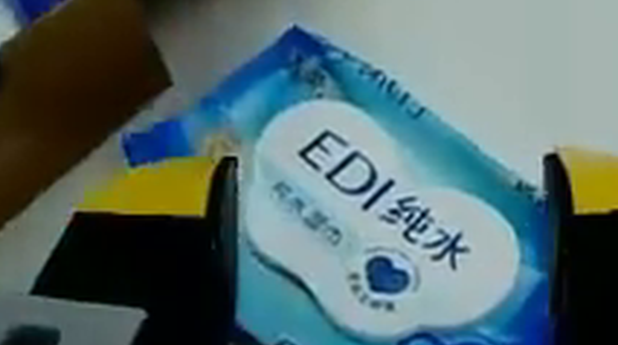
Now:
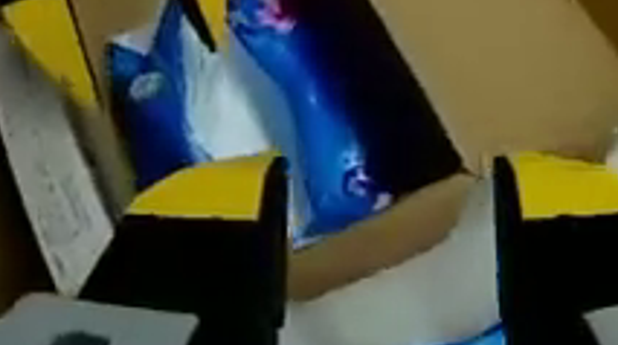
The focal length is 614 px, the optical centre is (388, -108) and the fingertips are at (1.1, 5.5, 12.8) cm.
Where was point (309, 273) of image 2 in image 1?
[36, 79]
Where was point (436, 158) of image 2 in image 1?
out of view
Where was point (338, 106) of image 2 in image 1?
out of view
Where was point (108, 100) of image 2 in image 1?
out of view
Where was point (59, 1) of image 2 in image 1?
out of view
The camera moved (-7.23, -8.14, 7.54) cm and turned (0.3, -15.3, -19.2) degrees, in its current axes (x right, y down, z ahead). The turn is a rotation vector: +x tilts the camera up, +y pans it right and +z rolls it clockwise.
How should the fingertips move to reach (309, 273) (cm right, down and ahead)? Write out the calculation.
Match in image 1: (36, 79)
Lens distortion: too large to triangulate
Depth by eye ≈ 16.6 cm
Right of the camera ≈ -2.5 cm
Down from the camera ≈ 12.1 cm
Offset = (right, down, depth) - fingertips = (-2.5, 12.1, 16.6) - (1.1, 5.5, 12.8) = (-3.6, 6.6, 3.8) cm
Between the fingers? no
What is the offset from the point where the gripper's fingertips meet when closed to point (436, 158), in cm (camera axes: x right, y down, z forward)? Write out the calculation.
Match in image 1: out of view, so can't triangulate
Depth by eye ≈ 18.1 cm
Right of the camera ≈ 1.5 cm
Down from the camera ≈ 8.4 cm
Offset = (right, down, depth) - fingertips = (1.5, 8.4, 18.1) - (1.1, 5.5, 12.8) = (0.4, 2.9, 5.3) cm
Between the fingers? no
